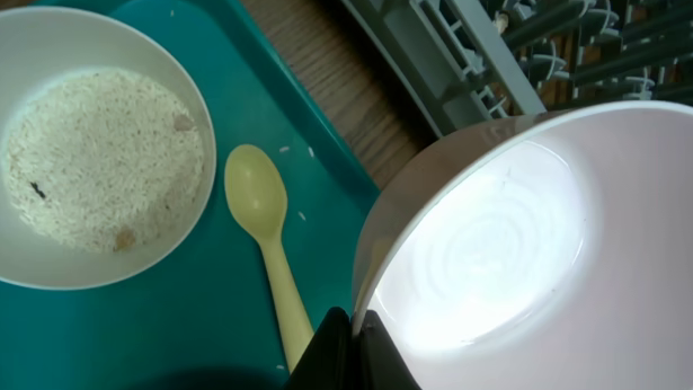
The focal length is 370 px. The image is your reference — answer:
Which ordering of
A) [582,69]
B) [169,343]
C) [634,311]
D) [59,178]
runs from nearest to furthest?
1. [634,311]
2. [59,178]
3. [169,343]
4. [582,69]

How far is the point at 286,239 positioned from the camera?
0.23 m

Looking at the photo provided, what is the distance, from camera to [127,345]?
8.25 inches

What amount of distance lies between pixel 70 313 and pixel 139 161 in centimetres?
9.5

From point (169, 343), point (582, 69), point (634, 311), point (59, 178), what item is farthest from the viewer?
point (582, 69)

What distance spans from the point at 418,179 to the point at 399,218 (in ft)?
0.04

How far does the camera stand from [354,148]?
23.5 centimetres

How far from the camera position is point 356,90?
234 mm

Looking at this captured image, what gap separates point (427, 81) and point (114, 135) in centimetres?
16.4

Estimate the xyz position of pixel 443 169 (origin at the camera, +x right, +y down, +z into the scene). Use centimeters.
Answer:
(2.2, -0.6, 8.1)

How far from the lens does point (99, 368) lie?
0.680ft

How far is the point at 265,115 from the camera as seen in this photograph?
22.0 centimetres

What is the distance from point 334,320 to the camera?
0.274ft

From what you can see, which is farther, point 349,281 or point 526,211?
point 349,281

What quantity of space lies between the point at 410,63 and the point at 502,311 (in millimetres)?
125

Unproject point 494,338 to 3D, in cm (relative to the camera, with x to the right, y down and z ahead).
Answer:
(5.8, 5.7, 14.3)

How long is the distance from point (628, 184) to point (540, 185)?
2.6 cm

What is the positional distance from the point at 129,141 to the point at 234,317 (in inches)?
4.55

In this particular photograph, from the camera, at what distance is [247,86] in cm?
21.7

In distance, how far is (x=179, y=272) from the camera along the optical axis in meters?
0.21

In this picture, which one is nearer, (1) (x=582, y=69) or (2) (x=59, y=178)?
(2) (x=59, y=178)

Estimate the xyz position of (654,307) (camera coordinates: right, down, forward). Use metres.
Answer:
(0.105, 0.038, 0.122)

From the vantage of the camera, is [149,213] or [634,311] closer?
[634,311]
